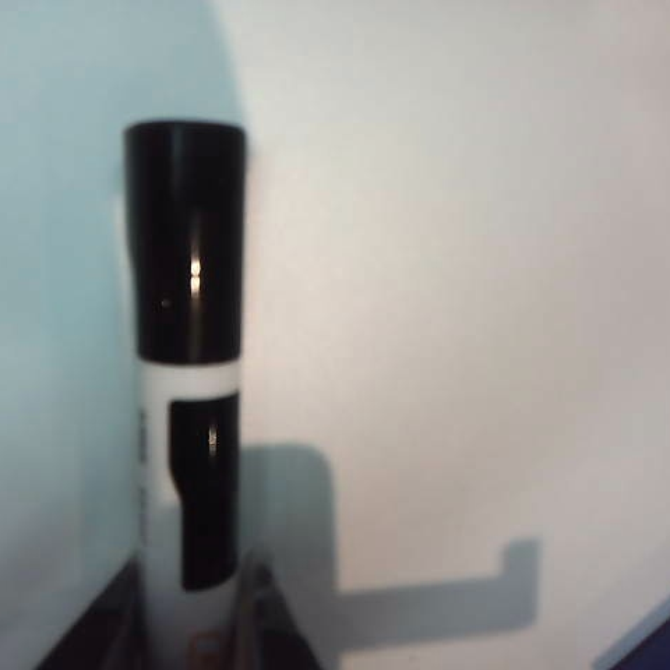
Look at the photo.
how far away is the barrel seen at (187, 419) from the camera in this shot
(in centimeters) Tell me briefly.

Looking through the camera, the barrel seen at (187, 419) is about 8.3cm away.

